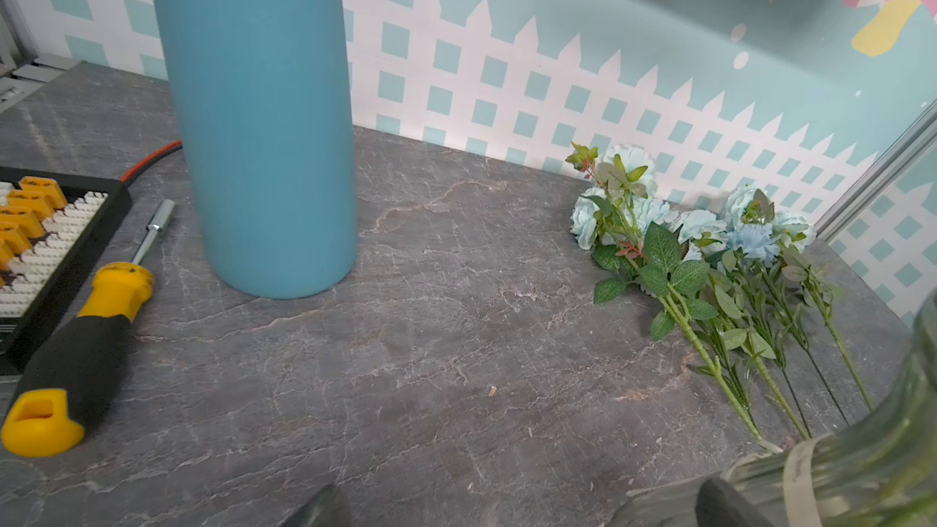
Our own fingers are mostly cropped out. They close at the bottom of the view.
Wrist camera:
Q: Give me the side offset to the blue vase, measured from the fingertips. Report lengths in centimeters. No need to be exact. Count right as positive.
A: -12
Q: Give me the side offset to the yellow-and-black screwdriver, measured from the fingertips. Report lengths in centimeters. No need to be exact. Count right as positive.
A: -22
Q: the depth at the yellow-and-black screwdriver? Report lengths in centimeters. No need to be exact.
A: 18
